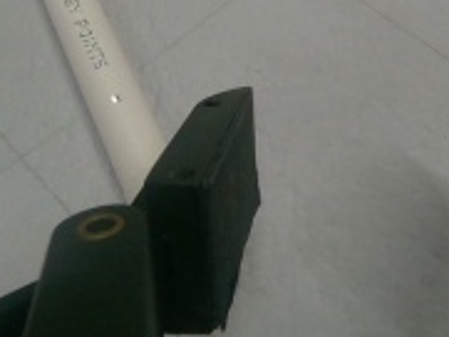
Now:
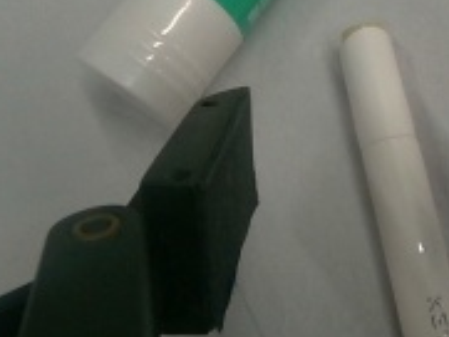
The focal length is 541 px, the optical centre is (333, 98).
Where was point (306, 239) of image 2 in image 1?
out of view
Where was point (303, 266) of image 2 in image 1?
out of view
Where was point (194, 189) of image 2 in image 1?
on the gripper
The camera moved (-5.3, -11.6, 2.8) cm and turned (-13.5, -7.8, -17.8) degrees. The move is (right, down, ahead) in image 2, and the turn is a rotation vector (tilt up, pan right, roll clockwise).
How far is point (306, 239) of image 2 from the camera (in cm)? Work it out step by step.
In image 1: out of view, so can't triangulate
Depth by eye ≈ 12.0 cm
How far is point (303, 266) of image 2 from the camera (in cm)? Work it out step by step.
In image 1: out of view, so can't triangulate
Depth by eye ≈ 11.9 cm
